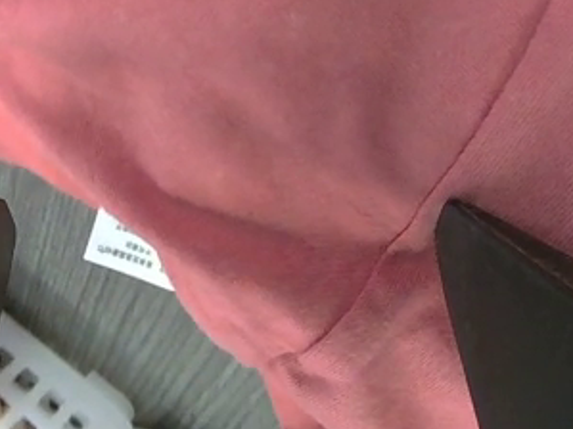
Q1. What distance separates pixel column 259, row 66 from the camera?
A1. Approx. 0.141 metres.

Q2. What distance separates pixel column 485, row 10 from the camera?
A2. Approx. 0.125 metres.

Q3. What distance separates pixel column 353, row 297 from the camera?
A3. Approx. 0.158 metres.

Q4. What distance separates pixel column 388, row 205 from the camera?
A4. Approx. 0.148 metres.

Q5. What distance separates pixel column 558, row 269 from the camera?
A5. Approx. 0.109 metres.

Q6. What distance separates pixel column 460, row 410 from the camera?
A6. Approx. 0.161 metres.

